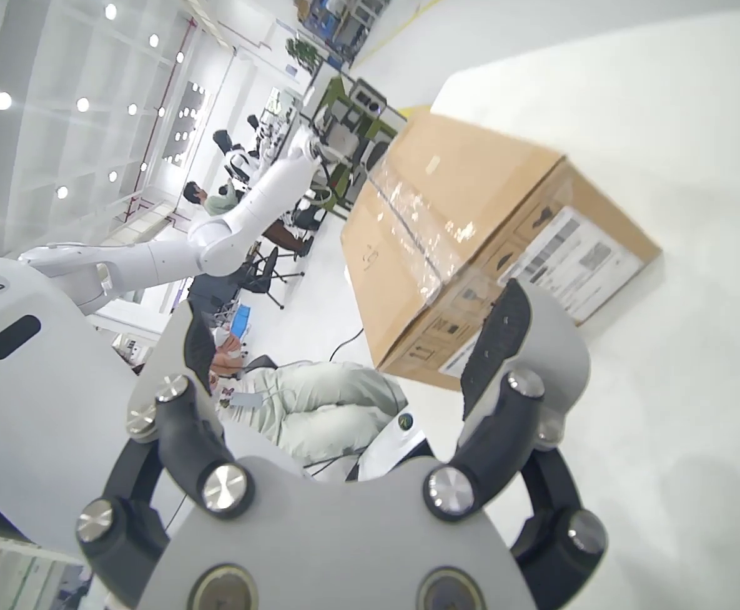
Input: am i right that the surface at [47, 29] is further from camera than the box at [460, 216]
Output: Yes.
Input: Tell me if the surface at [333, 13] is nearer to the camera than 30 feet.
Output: Yes.
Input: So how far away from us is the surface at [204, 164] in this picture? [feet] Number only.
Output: 18
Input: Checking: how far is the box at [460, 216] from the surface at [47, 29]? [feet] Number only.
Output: 18
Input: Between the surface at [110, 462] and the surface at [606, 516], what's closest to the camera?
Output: surface at [606, 516]
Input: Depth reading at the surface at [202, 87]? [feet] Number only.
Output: 17
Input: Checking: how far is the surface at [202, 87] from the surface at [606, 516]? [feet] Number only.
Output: 25
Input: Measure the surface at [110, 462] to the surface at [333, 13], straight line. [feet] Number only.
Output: 20
